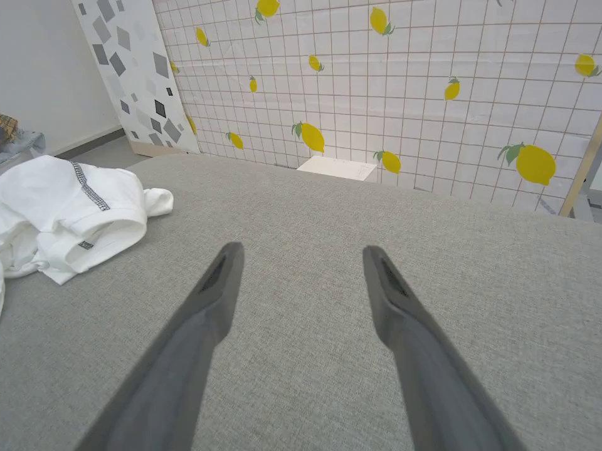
Is the garment at <35, 219> or the spot at <365, 125> the nearer one?
garment at <35, 219>
Is the spot at <197, 97> or the spot at <444, 232> the nearer one?
spot at <444, 232>
Is the spot at <214, 281> or the spot at <243, 38> the nearer one?
spot at <214, 281>
Check: the spot at <398, 160> nearer than 2 meters to camera? Return a boolean.
True
the depth at the spot at <289, 17> in metres?
0.813
